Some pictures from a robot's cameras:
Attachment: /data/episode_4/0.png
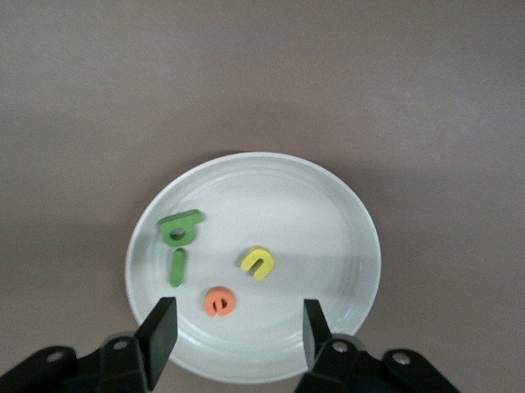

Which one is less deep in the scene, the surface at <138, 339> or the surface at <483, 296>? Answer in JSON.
{"answer": "surface at <138, 339>"}
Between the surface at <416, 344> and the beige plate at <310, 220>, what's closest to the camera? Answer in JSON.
{"answer": "beige plate at <310, 220>"}
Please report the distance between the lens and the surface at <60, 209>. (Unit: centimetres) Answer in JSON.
{"answer_cm": 25.2}
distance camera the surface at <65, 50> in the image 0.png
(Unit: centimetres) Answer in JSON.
{"answer_cm": 22.6}
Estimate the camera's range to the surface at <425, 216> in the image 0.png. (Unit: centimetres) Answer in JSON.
{"answer_cm": 28.0}
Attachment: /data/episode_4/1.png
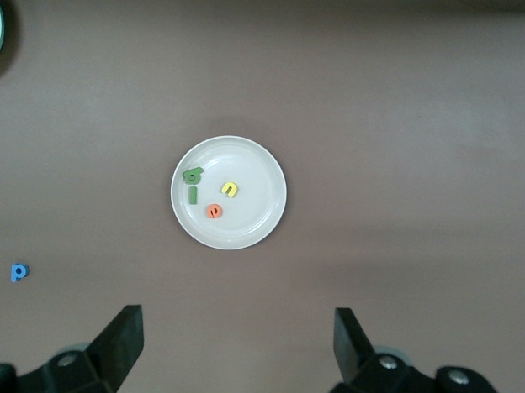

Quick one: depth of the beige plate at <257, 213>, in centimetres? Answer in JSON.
{"answer_cm": 58.5}
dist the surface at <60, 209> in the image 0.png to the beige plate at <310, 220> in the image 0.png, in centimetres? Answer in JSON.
{"answer_cm": 19.7}
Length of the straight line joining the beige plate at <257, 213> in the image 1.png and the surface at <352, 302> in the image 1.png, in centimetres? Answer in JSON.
{"answer_cm": 25.2}
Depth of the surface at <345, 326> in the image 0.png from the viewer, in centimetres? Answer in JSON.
{"answer_cm": 27.8}
